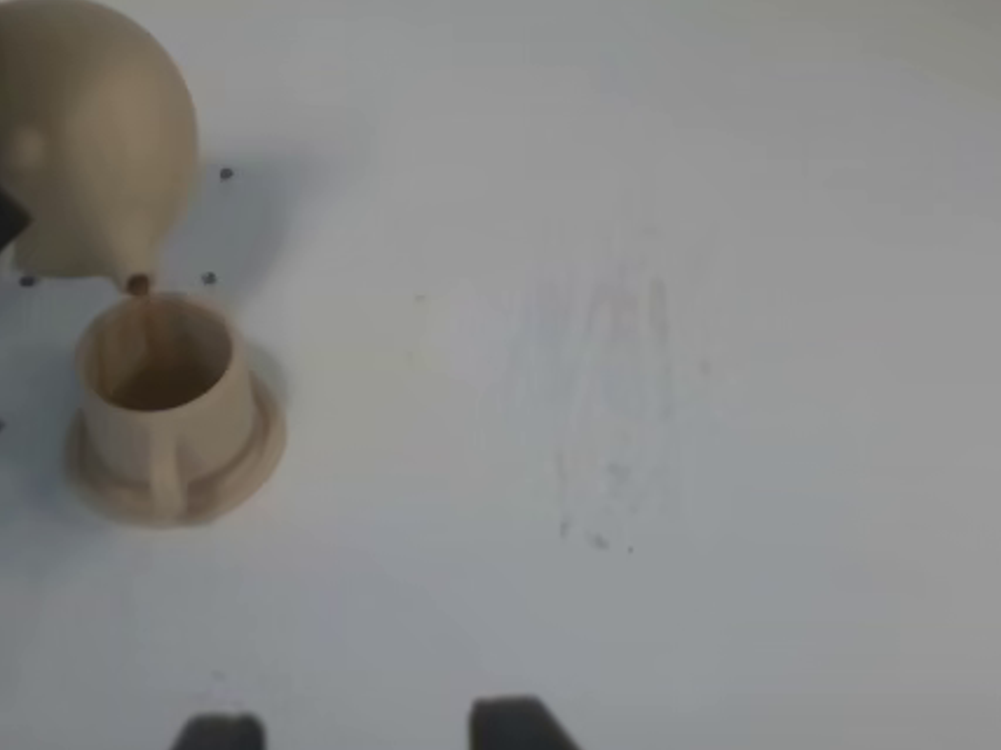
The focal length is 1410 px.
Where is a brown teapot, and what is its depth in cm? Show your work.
Location: (101, 125)
Edges: (7, 4), (153, 271)
Size in the image = √((153 - 7)² + (271 - 4)²) = 304 px
Actual size ≈ 7.7 cm
Depth = focal length · actual size / size in the image = 1410 · 7.7 / 304 = 35.7 cm
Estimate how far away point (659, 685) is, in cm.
39.4
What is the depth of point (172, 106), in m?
0.370
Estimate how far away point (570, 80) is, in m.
0.596
